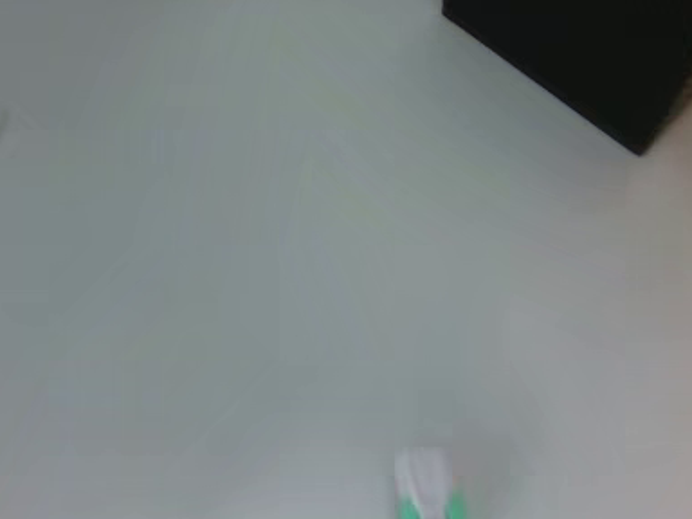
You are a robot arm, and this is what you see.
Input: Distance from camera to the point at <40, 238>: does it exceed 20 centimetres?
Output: Yes
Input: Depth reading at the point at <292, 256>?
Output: 30.2 centimetres
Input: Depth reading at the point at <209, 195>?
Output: 30.8 centimetres
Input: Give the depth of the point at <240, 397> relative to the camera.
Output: 29.2 centimetres
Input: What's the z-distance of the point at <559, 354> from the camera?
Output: 29.1 centimetres
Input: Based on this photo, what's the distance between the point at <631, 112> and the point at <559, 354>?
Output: 6.5 centimetres
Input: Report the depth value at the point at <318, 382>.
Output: 29.2 centimetres
